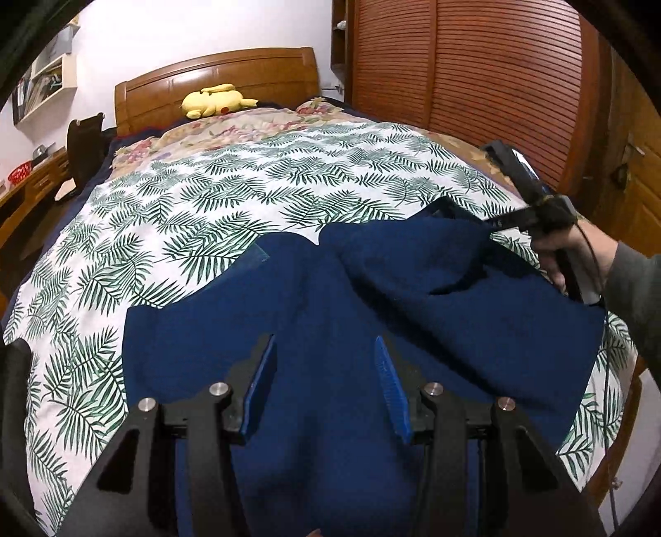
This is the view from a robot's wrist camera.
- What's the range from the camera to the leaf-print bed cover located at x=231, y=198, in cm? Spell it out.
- forty-seven centimetres
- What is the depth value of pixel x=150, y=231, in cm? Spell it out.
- thirty-eight centimetres
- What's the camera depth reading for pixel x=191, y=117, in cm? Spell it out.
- one hundred ten centimetres
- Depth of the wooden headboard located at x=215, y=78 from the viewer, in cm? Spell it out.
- one hundred sixteen centimetres
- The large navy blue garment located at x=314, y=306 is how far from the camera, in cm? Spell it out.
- twenty-three centimetres
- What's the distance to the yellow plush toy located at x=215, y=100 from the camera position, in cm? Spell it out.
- one hundred thirteen centimetres
